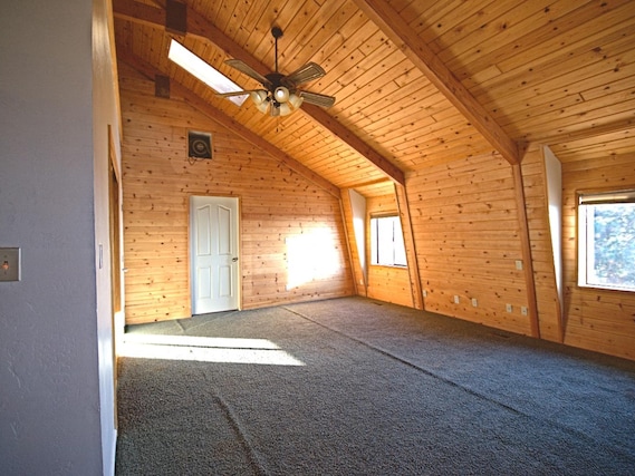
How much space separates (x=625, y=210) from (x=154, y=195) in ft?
20.3

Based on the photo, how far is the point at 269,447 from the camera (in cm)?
239

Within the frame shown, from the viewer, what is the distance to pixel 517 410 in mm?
2737

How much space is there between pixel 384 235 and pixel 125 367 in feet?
16.0

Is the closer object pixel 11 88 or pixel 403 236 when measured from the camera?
pixel 11 88

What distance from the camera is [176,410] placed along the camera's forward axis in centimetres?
293

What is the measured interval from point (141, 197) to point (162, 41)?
223 cm

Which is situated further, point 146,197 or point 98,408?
point 146,197

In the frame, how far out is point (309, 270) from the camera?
726cm

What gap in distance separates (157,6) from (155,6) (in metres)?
0.03

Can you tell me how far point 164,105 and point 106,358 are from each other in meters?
5.04

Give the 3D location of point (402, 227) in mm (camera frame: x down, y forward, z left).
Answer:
(-165, 6106, -1411)

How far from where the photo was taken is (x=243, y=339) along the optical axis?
482cm

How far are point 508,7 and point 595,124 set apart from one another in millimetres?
1531

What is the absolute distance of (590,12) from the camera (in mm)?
2581

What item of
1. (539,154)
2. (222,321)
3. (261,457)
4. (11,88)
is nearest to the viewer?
(11,88)

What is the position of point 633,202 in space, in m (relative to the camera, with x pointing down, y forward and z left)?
(-0.37, 3.69, -3.24)

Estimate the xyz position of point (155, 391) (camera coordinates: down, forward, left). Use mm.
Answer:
(1347, 3298, 1410)

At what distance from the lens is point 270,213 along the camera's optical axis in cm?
682

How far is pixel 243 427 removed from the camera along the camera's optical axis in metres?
2.64

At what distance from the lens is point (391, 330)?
16.6ft

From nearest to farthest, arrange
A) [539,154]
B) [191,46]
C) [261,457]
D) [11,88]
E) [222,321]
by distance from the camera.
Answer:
[11,88] → [261,457] → [539,154] → [191,46] → [222,321]

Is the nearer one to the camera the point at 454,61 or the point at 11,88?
the point at 11,88
